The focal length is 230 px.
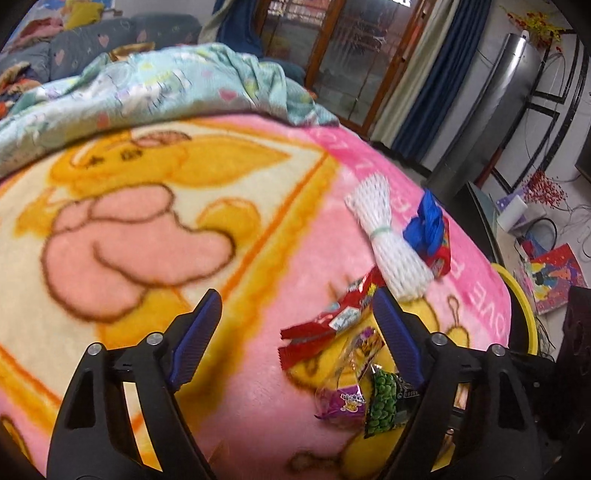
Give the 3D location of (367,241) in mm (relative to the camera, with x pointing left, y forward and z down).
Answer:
(-75, 232, 1)

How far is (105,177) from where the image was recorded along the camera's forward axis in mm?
182

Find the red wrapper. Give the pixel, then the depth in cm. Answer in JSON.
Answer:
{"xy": [332, 314], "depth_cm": 14.9}

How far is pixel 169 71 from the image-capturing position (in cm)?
27.3

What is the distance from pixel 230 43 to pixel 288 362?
100.97 inches

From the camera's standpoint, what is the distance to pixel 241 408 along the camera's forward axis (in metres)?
0.105

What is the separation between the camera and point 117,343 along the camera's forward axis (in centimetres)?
10.2

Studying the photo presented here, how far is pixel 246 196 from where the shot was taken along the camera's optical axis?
0.730ft

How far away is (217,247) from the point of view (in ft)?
0.575

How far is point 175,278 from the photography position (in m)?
0.147

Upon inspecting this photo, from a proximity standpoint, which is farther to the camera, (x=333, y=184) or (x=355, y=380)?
(x=333, y=184)

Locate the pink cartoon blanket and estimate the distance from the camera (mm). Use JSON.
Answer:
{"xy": [279, 205], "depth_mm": 227}

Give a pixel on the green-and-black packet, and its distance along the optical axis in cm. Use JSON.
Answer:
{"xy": [384, 408], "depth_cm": 11.6}

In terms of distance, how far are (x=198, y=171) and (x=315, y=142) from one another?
21.4 cm

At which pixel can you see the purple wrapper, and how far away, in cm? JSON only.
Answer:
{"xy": [351, 389], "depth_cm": 11.5}

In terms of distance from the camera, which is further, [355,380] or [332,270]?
[332,270]

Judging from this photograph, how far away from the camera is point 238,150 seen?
27.6 cm

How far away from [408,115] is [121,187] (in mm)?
2117

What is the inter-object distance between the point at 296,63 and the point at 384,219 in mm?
2598

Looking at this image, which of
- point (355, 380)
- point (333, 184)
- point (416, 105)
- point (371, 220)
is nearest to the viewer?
point (355, 380)

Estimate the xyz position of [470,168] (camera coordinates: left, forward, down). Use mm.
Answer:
(-1457, 1437, -586)
